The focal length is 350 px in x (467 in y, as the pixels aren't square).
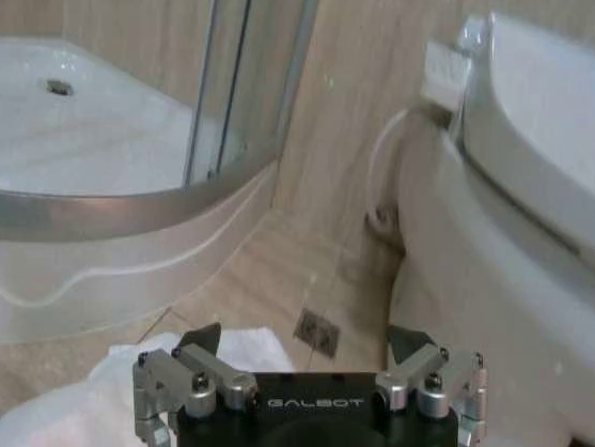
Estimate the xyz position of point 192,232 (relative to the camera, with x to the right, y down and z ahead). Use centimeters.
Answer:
(-20.7, 1.3, 68.2)

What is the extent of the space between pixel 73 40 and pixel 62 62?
0.065 metres

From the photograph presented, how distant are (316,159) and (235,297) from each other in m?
0.371

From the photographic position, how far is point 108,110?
1011 millimetres

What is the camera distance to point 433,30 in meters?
0.816

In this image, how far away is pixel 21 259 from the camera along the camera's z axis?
478 mm

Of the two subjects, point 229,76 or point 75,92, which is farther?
point 75,92

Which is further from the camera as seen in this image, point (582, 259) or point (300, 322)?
point (300, 322)

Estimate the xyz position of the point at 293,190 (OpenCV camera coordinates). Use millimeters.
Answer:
(-13, -71, 1005)

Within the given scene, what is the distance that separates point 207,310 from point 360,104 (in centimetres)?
53.6

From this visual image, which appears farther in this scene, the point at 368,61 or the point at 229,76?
the point at 368,61

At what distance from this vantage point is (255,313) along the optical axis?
2.505ft

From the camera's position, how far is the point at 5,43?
98.8 centimetres

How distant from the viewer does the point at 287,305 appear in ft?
2.695

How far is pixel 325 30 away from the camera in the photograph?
2.882 ft

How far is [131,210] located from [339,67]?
576 millimetres

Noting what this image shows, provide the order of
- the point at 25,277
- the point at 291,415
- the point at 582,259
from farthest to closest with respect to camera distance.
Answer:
the point at 25,277 > the point at 582,259 > the point at 291,415

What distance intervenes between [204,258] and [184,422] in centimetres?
64.8

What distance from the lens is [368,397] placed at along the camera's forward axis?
0.125m

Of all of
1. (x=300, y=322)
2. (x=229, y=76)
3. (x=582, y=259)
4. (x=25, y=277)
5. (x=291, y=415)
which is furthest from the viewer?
(x=300, y=322)

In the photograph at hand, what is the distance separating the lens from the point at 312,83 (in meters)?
0.920

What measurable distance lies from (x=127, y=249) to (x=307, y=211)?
0.538 m

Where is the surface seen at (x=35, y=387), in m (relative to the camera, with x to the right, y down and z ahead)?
(-0.377, 0.177, 0.486)
